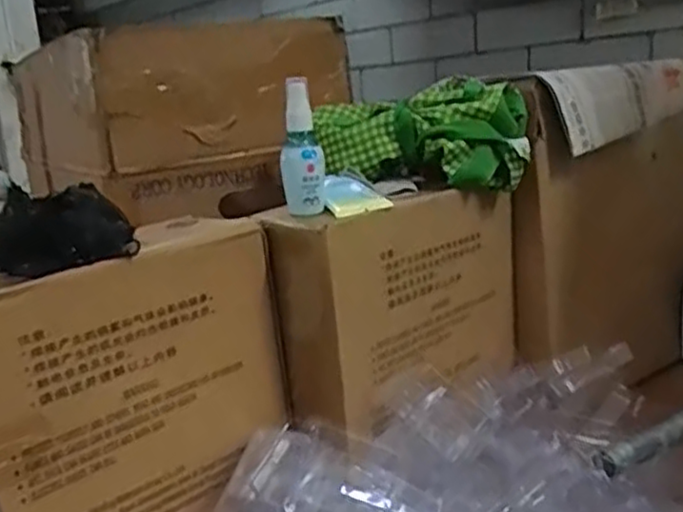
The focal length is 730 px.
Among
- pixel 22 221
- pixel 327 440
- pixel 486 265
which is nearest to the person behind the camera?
pixel 22 221

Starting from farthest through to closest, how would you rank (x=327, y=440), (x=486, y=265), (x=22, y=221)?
(x=486, y=265)
(x=327, y=440)
(x=22, y=221)

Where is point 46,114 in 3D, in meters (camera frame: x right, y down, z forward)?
(-0.393, -0.188, 0.975)

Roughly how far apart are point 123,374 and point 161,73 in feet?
1.24

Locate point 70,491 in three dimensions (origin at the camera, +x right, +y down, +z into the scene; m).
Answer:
(-0.201, 0.175, 0.543)

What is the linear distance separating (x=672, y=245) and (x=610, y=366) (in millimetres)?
379

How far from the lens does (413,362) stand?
0.71m

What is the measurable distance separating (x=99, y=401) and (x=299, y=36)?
1.645ft

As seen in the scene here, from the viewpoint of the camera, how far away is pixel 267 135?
0.86m

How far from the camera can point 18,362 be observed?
1.653ft

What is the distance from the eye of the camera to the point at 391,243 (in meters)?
0.67

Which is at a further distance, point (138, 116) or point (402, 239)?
point (138, 116)

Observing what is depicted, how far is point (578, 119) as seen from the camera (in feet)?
2.52

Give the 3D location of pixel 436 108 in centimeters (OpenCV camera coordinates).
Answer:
(9.6, -15.0, 74.3)

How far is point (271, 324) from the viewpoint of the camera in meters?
0.66

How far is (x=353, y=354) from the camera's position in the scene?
650 millimetres

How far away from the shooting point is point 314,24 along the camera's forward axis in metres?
0.88

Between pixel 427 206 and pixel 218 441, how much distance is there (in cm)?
28.7

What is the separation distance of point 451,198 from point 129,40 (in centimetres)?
38.4

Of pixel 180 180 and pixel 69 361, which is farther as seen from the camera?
pixel 180 180

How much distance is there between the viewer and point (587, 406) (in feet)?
2.29

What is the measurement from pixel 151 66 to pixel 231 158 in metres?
0.13

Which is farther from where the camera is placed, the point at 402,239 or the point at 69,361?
the point at 402,239
